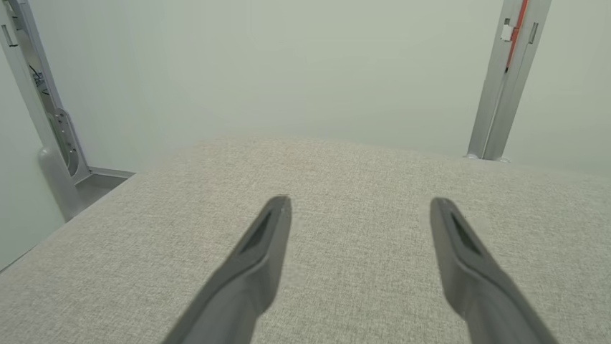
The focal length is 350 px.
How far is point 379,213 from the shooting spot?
1.012 feet

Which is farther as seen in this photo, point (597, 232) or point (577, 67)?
point (577, 67)

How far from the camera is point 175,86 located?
0.838m

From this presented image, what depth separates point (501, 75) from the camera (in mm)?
620

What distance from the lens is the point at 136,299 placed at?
0.247 metres

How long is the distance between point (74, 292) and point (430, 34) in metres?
0.632

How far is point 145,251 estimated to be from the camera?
289 millimetres

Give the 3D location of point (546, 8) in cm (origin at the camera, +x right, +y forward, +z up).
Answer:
(40.4, 54.9, 27.8)

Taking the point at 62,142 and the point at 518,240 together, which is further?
the point at 62,142

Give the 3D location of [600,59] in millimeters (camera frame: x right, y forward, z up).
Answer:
(515, 552, 200)

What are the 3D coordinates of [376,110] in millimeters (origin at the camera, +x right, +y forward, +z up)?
(148, 723, 130)

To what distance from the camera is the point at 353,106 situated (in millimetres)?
734

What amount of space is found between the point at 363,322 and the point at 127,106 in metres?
0.870

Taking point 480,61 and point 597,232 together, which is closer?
point 597,232

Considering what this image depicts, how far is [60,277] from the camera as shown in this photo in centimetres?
27.3

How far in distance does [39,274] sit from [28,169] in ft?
1.753

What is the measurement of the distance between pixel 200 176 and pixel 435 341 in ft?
0.940

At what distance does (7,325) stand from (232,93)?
2.068 feet

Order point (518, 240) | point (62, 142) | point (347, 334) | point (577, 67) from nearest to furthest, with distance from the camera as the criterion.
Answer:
point (347, 334) < point (518, 240) < point (577, 67) < point (62, 142)

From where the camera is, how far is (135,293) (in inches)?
9.89

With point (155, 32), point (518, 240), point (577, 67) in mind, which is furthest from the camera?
point (155, 32)

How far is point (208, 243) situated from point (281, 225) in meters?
0.213

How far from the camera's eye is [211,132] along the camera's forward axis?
86.8 cm
